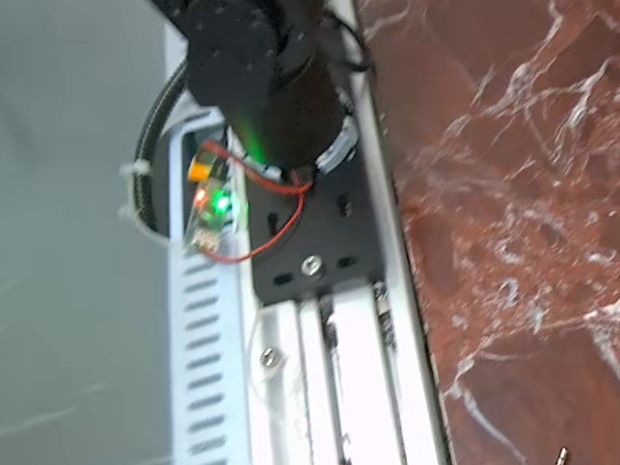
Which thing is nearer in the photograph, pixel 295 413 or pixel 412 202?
pixel 295 413

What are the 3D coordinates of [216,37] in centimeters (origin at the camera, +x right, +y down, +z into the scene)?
(-3.3, -7.3, 29.6)

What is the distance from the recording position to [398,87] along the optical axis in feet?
1.365

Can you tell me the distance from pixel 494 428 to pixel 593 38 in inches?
9.84

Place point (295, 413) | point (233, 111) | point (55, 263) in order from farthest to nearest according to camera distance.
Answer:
point (55, 263), point (233, 111), point (295, 413)

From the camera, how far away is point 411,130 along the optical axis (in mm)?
395

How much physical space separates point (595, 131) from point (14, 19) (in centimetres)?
42.5

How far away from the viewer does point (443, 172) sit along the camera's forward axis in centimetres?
37.0

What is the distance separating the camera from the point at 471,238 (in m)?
0.341

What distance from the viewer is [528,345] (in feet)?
0.972

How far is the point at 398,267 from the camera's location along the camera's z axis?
34.7 cm

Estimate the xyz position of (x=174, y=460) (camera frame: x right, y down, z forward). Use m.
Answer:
(-0.063, 0.107, 0.332)

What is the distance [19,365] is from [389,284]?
20.3 cm

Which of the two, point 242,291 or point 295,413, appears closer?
point 295,413

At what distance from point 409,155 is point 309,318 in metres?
0.111

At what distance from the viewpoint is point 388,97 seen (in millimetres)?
414

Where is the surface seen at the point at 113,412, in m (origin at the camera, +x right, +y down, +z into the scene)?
(-0.096, 0.089, 0.358)

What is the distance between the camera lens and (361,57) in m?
0.438

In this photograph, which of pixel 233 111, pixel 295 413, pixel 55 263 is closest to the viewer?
pixel 295 413

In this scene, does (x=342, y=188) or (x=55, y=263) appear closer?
(x=342, y=188)

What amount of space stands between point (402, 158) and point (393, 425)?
6.12 inches

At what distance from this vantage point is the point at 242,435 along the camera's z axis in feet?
1.069

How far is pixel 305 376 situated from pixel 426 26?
239 mm
